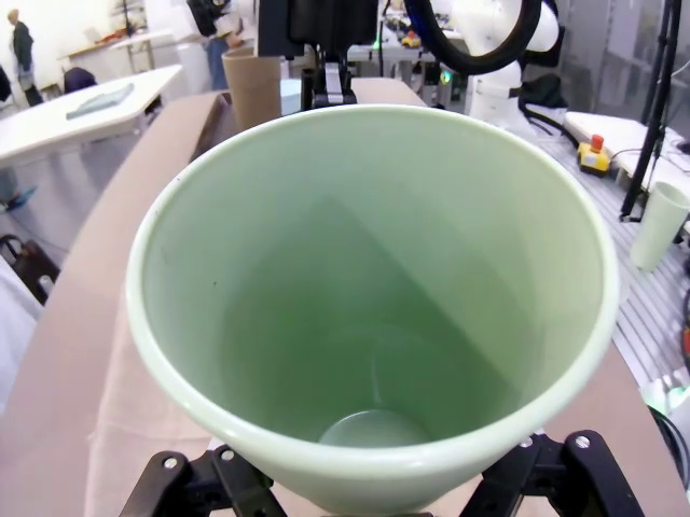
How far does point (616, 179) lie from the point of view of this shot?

About 0.86 meters

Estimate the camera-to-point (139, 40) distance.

About 2.61 meters

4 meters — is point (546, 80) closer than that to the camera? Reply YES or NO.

YES

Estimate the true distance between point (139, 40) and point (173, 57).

About 0.54 meters

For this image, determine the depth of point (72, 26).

About 3.33 meters

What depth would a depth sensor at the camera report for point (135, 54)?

About 3.02 meters

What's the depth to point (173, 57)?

About 3.14 meters

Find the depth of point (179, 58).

About 3.16 meters

